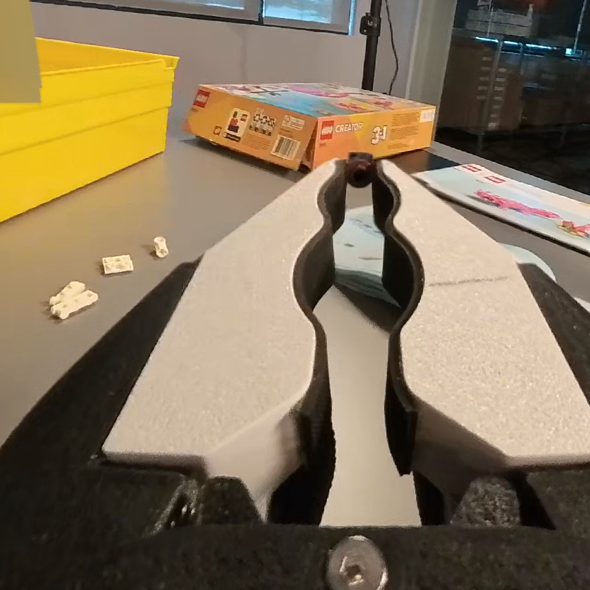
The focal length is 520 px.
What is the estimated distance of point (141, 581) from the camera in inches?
2.25

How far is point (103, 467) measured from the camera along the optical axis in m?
0.071

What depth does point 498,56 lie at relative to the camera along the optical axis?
338.6 cm

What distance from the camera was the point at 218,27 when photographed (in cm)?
299.1

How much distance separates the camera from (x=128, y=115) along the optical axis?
48.1cm

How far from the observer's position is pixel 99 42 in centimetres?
274.5

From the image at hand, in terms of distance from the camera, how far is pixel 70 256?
13.95 inches

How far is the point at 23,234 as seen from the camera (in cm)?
37.9

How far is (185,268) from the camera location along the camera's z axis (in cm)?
10.0
